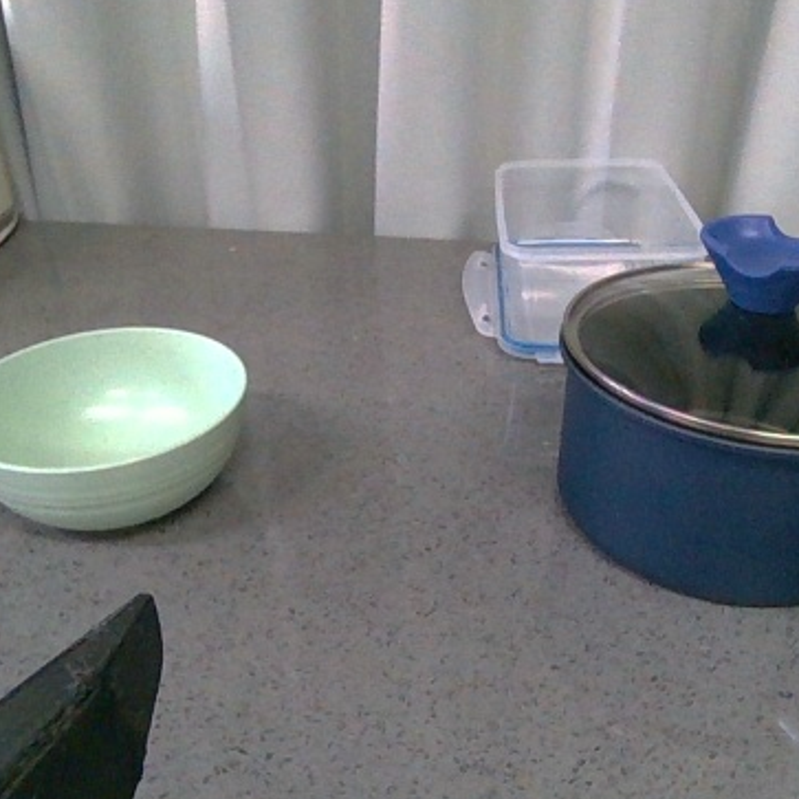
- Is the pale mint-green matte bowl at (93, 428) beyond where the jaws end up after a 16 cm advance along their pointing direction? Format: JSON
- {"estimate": true}
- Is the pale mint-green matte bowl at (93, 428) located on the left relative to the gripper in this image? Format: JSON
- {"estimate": true}
